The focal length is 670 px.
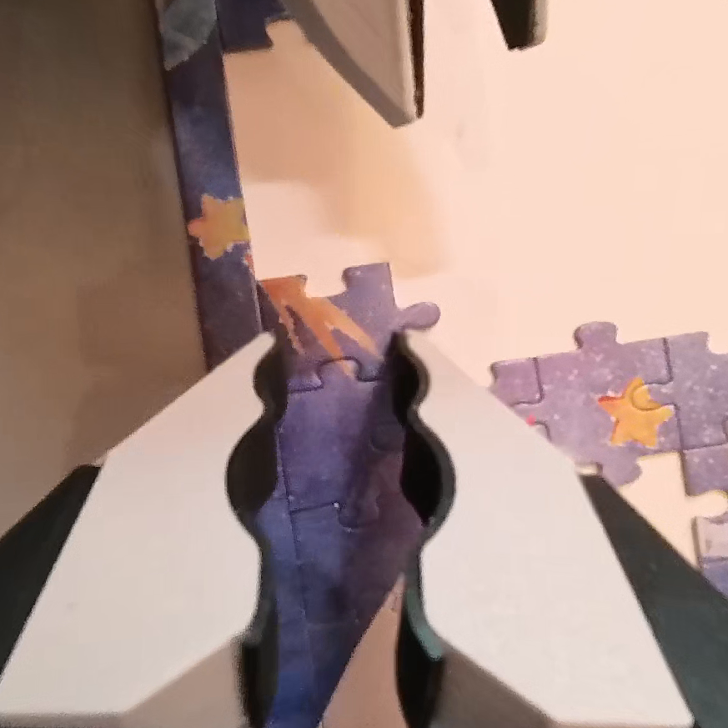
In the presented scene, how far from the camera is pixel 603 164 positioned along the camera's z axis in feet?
0.546

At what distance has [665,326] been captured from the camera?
0.165 meters

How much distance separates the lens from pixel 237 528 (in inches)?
3.24

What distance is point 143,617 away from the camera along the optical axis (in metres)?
0.071

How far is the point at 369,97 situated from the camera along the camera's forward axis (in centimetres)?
11.2

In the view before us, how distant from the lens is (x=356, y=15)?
0.101 m

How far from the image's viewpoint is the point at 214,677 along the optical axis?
0.216 feet

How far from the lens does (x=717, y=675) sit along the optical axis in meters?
0.067
